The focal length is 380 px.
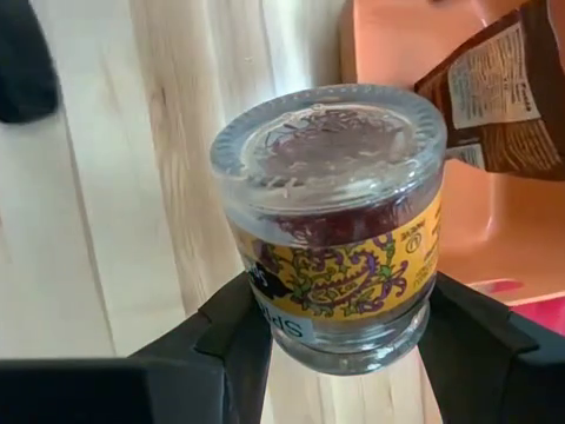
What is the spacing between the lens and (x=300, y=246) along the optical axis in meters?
0.061

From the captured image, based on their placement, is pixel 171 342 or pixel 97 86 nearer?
pixel 171 342

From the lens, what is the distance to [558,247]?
0.752 feet

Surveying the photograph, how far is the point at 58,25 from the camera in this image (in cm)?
21.0

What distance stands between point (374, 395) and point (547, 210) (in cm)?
17.2

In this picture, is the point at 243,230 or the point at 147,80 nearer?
the point at 243,230

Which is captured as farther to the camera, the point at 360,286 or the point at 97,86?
the point at 97,86

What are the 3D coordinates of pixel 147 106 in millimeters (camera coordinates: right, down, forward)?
(-76, -60, 221)

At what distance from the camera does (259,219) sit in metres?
0.061

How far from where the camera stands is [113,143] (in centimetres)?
22.0

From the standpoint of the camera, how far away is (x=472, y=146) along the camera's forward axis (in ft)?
0.663

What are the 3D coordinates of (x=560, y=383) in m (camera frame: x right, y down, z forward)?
(0.038, 0.023, 0.049)

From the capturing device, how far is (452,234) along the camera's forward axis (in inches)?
10.22

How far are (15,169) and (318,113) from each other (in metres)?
0.202

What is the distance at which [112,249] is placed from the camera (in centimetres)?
22.4

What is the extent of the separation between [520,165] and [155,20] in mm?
210

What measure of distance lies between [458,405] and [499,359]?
2.0cm
